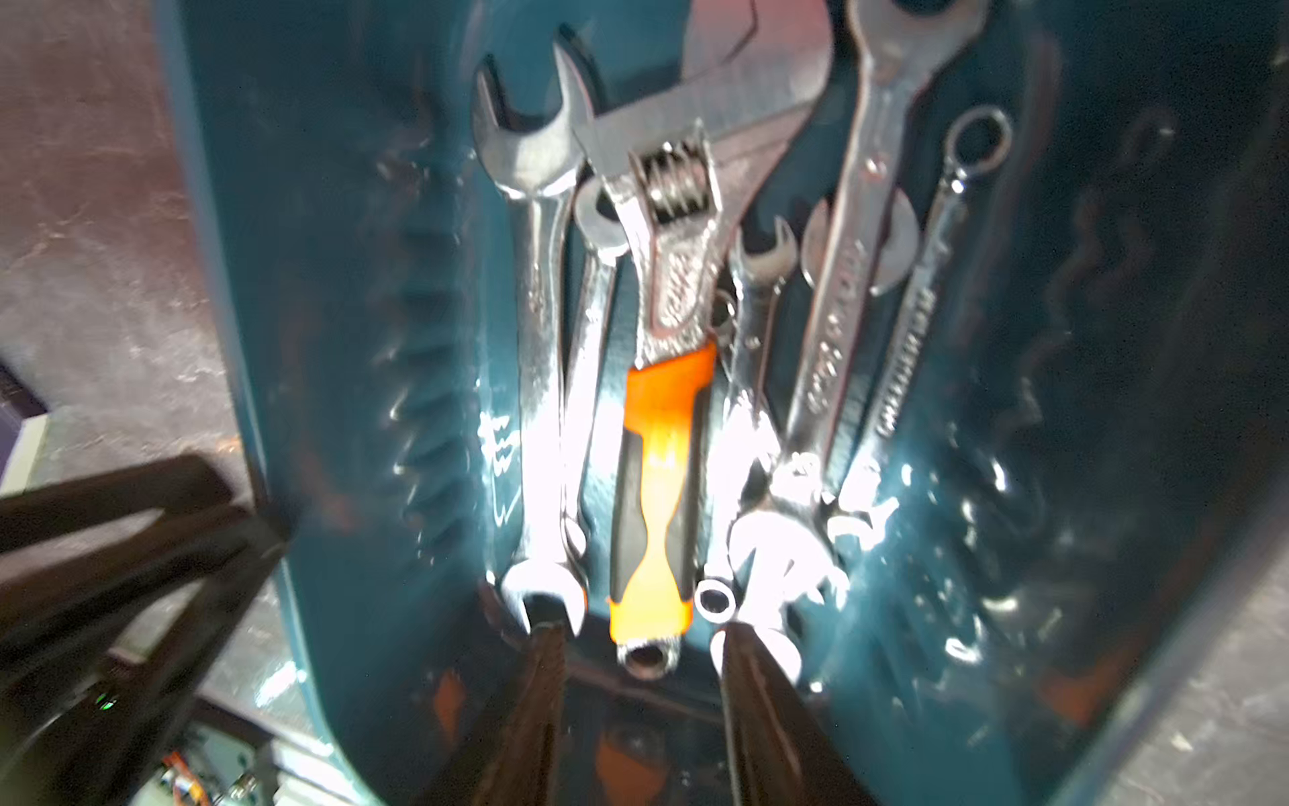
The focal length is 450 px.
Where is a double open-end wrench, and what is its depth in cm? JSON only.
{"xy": [534, 163], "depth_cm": 12.1}
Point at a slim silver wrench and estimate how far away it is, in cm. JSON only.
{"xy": [946, 213], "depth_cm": 10.4}
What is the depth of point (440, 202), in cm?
12.8
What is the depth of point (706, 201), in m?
0.115
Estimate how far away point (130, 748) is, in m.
0.084
